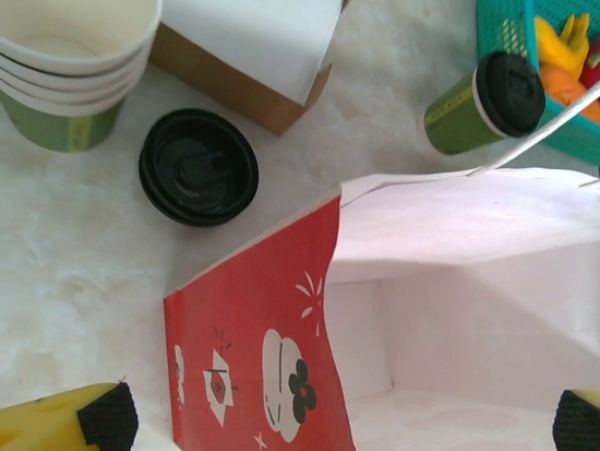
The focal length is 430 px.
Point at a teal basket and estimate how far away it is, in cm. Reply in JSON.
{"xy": [507, 8], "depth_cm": 52.7}
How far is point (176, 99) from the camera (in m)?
0.361
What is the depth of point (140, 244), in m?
0.327
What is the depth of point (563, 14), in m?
0.650
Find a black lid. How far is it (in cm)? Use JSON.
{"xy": [200, 171], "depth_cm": 34.2}
